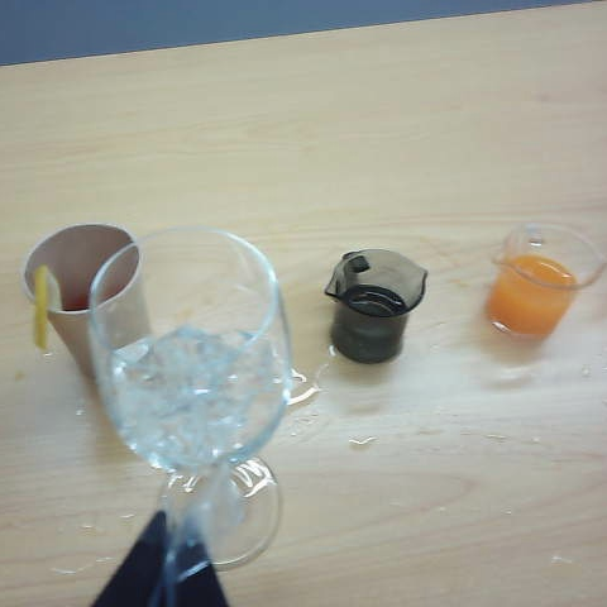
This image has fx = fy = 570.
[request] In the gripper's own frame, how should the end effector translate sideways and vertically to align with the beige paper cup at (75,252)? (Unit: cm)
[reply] Left: 9.6 centimetres / down: 7.5 centimetres.
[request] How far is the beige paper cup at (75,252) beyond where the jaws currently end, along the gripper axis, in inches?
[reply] 11.3 inches.
